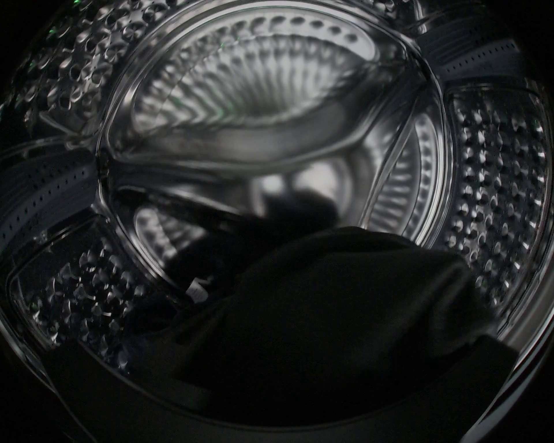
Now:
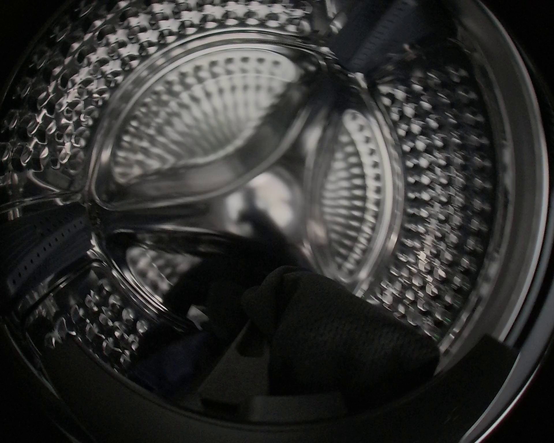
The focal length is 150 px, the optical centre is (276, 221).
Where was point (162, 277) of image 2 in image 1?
[169, 243]
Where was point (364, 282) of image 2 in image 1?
hidden
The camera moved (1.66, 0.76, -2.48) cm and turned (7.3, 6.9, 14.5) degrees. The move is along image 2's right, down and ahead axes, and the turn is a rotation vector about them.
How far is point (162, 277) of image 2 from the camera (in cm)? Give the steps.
In image 1: (169, 243)
Lens distortion: too large to triangulate
Depth ≈ 16.8 cm
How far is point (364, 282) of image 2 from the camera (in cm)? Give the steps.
In image 1: hidden, so can't triangulate
Depth ≈ 24.7 cm
